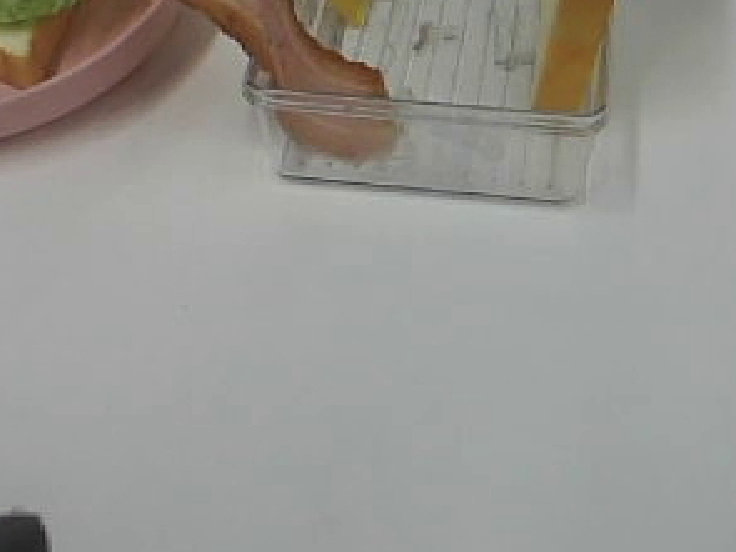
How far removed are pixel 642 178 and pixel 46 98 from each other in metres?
0.23

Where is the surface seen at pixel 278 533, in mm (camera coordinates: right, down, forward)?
(-28, 80, 391)

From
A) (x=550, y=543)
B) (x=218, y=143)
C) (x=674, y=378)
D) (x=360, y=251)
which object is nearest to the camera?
(x=550, y=543)

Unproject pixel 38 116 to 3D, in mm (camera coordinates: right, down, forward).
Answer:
(-130, -63, 497)

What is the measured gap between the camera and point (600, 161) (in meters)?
0.49

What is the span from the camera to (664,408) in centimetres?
41.4

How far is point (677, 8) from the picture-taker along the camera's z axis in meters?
0.54

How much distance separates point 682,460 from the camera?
0.40 meters

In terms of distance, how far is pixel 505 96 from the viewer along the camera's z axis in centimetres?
51.5

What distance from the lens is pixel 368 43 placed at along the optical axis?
21.18 inches

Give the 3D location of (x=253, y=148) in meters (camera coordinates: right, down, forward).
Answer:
(-0.046, -0.051, 0.501)

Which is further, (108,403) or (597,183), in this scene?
(597,183)

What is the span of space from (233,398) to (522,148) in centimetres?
13.9

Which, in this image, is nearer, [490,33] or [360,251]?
[360,251]

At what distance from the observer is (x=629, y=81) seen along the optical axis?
517 mm

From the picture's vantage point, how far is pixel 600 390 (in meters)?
0.42

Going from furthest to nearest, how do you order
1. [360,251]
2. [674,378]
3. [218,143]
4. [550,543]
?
[218,143] → [360,251] → [674,378] → [550,543]

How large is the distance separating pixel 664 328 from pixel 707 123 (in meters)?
0.11

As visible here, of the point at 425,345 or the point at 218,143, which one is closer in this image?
the point at 425,345

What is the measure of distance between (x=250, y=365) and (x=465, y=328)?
0.08 m

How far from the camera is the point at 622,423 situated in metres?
0.41

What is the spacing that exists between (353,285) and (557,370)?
8.1 centimetres

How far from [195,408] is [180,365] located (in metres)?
0.02
